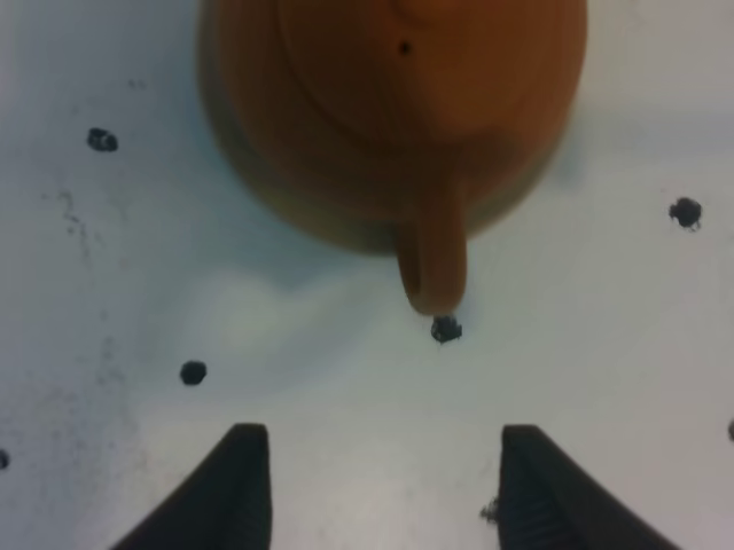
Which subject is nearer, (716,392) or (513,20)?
(513,20)

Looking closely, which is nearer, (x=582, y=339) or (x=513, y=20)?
(x=513, y=20)

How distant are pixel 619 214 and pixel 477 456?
0.086 metres

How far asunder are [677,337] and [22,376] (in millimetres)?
198

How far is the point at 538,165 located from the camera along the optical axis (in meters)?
0.207

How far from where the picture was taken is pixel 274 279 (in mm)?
210

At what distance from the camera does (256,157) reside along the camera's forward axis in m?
0.177

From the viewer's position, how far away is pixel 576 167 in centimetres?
21.3

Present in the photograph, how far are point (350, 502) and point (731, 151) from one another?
0.158 meters

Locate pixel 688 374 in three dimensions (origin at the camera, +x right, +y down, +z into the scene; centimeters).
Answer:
(10.0, 3.2, 21.9)

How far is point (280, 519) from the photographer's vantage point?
0.213 metres

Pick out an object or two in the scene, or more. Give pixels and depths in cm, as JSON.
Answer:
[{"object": "brown teapot", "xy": [390, 104], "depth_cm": 14.2}]

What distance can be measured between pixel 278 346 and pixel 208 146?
0.063m

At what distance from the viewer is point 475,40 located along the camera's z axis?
0.141 metres

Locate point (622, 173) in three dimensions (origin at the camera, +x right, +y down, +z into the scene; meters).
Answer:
(0.078, -0.029, 0.215)

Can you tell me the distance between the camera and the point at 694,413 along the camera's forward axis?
0.719 ft

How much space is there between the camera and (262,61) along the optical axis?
0.489 feet

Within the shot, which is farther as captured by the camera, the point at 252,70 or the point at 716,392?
the point at 716,392
